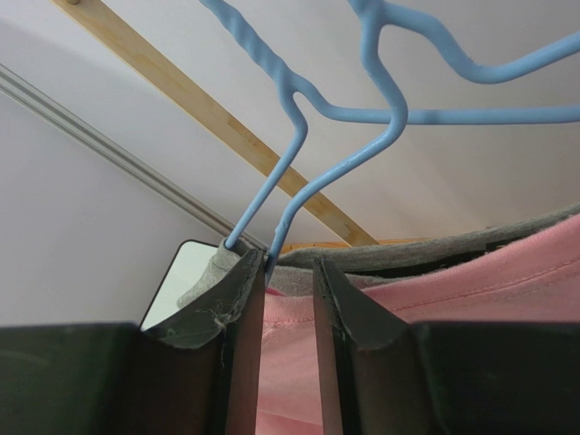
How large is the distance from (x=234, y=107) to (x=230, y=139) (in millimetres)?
203

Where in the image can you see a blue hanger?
[382,118]

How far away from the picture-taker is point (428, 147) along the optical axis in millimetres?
459

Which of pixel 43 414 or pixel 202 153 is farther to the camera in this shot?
pixel 202 153

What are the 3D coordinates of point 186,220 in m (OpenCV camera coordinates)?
(-0.240, 0.008, 0.908)

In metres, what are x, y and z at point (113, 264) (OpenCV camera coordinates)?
(-0.361, 0.097, 0.796)

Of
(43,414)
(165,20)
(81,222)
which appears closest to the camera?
(43,414)

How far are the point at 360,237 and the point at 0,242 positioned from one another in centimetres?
63.4

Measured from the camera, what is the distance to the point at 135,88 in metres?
0.586

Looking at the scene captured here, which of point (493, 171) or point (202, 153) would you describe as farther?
point (202, 153)

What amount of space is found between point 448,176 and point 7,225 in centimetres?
73.3

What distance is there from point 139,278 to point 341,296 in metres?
0.810

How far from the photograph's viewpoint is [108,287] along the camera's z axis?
2.581 feet

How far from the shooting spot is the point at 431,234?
0.626 meters

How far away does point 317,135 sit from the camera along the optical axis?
1.699 feet

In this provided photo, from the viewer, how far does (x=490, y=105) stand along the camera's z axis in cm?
38.0

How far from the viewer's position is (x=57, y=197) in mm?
742

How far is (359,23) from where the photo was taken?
1.164 ft
